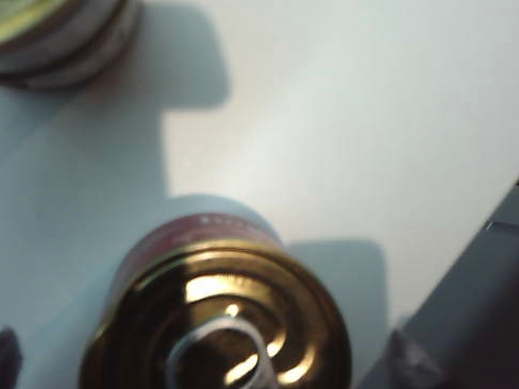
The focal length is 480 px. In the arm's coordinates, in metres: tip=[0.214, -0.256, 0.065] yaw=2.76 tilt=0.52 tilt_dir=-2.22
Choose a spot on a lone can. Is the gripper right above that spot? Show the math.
Lone can: at (218, 328)
Going straight down, the gripper lands at: (200, 345)
Error right in the picture ~ 0.003 m
Error up in the picture ~ 0.002 m
Picture right, in the arm's axes = (cos(yaw), sin(yaw)) = (cos(2.76), sin(2.76)) = (-0.928, 0.372)
Picture up, in the arm's axes = (-sin(yaw), cos(yaw)) = (-0.372, -0.928)
Move = error right * picture right + error up * picture up = 0.003 * (-0.928, 0.372) + 0.002 * (-0.372, -0.928) = (-0.004, -0.001) m
New position = tip + move = (0.214, -0.256) + (-0.004, -0.001) = (0.210, -0.257) m
Distance to move = sqrt((-0.004)**2 + (-0.001)**2) = 0.004 m
Lined up (within 0.02 m)? 0.004 < 0.02, so yes
